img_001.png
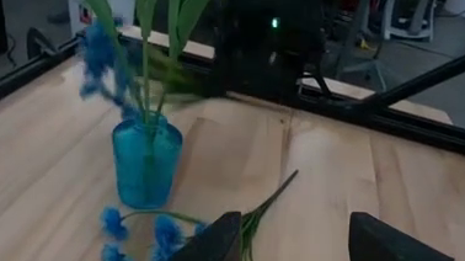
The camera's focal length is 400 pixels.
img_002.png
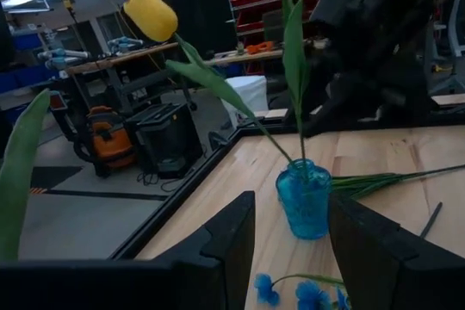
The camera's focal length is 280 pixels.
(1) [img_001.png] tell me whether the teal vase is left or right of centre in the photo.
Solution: left
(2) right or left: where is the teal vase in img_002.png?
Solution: right
